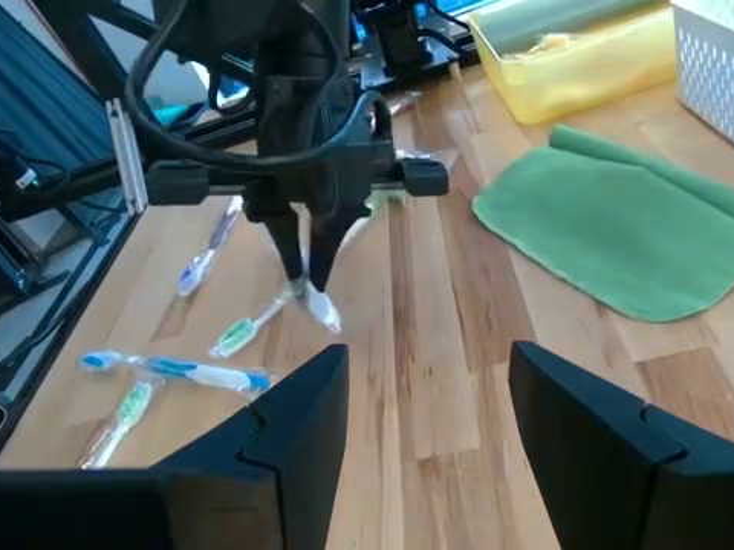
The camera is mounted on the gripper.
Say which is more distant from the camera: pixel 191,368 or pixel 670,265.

It would be pixel 191,368.

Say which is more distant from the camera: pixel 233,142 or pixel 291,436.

It would be pixel 233,142.

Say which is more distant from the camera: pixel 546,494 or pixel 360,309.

It would be pixel 360,309.

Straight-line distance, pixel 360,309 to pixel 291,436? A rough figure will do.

12 inches or so.

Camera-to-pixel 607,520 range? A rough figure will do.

Estimated at 3 inches.

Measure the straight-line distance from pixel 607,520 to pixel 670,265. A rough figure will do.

Somewhere around 10 inches.

